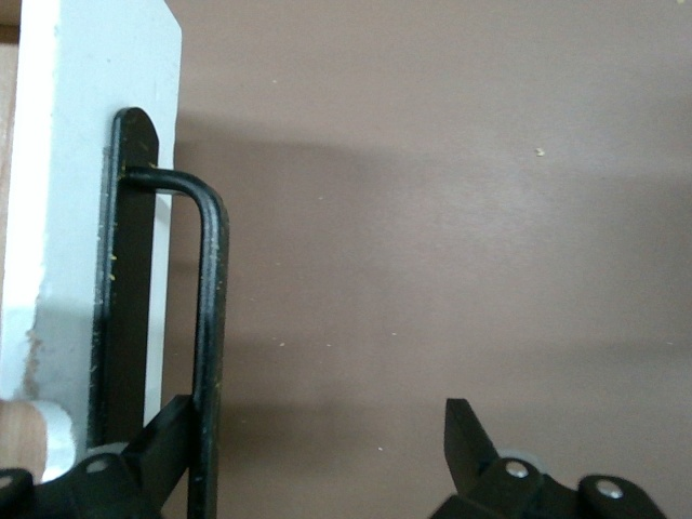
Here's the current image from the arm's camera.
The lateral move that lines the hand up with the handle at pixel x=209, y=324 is 0.035m to the left.
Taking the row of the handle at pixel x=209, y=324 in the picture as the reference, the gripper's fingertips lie below it.
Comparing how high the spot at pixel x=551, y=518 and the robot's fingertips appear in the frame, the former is lower.
